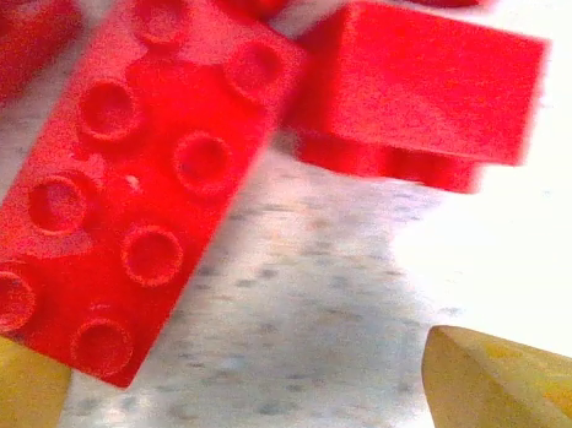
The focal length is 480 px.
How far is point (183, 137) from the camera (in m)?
0.07
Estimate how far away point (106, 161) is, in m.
0.07
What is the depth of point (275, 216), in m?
0.10
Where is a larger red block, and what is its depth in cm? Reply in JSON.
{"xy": [113, 207], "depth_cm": 7.2}
